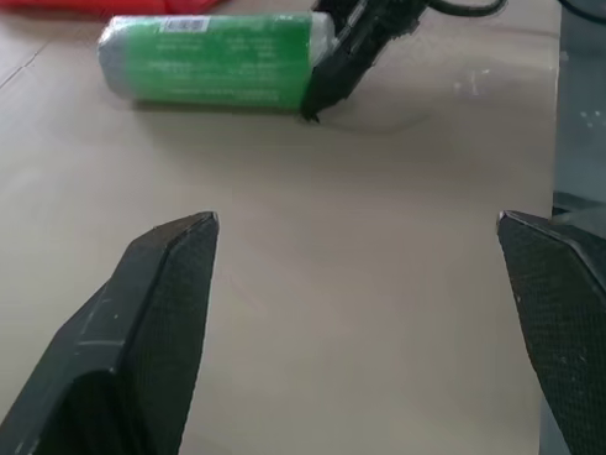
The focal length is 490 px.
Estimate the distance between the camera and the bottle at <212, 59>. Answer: Looks like 11.6 inches.
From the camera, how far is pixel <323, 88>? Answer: Looks like 11.4 inches.
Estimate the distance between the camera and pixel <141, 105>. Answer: Maybe 12.9 inches.
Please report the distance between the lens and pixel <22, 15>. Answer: 15.8 inches.
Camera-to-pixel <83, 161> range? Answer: I'd estimate 11.9 inches.
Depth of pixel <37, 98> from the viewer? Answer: Somewhere near 13.3 inches.
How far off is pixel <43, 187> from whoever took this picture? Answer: 11.5 inches, roughly.
